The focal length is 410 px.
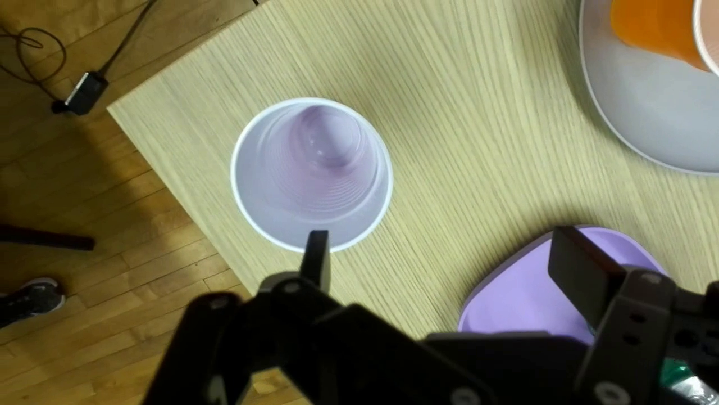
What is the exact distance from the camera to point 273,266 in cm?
38.9

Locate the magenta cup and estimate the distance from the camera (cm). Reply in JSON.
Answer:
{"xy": [314, 174], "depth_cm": 33.3}

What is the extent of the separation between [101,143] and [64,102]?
0.131m

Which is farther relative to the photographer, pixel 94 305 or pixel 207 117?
pixel 94 305

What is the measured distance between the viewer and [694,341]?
11.3 cm

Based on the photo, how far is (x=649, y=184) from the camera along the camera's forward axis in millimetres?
353

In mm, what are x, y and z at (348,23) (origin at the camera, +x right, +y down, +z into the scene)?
(-10, -136, 314)

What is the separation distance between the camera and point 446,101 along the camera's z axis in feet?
1.093

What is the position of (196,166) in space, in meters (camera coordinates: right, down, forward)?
(-0.143, -0.032, 0.355)

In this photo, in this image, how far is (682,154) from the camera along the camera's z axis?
0.339 metres

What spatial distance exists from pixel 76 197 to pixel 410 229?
117.1cm

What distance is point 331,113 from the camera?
0.332 meters

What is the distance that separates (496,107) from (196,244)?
1.077m

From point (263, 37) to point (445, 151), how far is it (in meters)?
0.172

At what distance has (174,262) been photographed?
122.8cm

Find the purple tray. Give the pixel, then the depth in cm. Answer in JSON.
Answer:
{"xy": [522, 304], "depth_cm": 39.5}

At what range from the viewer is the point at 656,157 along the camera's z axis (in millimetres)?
332

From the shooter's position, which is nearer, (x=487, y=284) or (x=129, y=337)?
(x=487, y=284)

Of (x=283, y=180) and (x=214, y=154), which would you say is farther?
(x=214, y=154)

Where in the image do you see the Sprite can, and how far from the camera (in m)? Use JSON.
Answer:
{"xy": [677, 372], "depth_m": 0.312}
